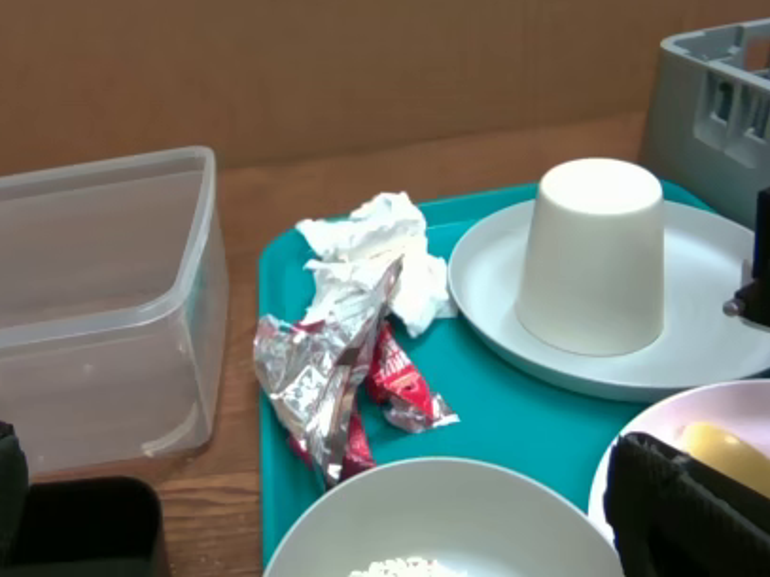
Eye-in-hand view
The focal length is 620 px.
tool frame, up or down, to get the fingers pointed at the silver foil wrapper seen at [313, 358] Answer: Down
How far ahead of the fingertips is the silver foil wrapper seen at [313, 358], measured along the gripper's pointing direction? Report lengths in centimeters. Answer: Around 16.6cm
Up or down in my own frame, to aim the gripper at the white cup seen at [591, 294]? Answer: Down
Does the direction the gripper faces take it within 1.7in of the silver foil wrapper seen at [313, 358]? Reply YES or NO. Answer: NO
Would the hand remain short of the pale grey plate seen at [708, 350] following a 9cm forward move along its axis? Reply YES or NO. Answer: YES
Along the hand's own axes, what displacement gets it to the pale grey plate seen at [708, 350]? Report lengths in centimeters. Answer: Right by 20.2cm / down by 11.8cm / forward by 18.7cm
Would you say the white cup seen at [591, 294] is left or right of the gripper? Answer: Right
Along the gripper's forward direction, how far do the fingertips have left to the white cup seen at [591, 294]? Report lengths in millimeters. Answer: Around 192mm
